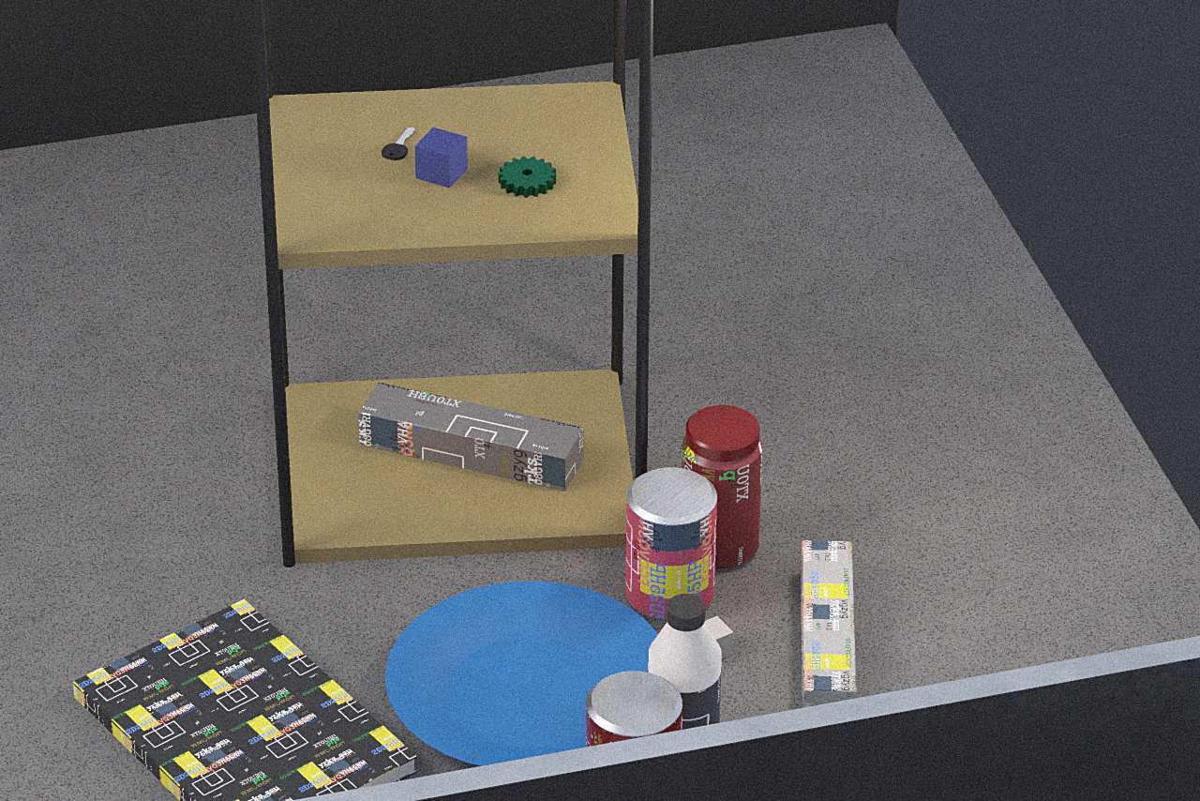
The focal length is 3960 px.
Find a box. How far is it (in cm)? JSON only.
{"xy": [472, 436], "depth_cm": 339.5}
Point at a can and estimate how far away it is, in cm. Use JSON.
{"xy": [669, 539], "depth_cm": 322.5}
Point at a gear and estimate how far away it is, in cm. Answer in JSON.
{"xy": [527, 176], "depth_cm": 321.8}
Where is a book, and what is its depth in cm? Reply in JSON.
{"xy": [240, 716], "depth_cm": 316.3}
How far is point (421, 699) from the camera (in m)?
3.187
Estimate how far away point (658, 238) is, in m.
3.719
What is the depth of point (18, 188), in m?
3.783
